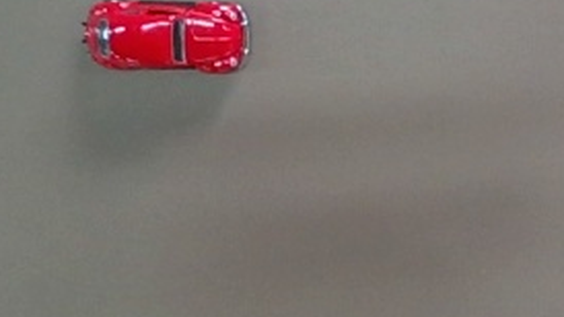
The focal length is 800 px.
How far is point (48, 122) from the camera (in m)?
0.560
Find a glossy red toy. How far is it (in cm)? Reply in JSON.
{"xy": [130, 36], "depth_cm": 51.3}
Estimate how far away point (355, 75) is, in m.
0.553
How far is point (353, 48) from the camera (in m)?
0.549
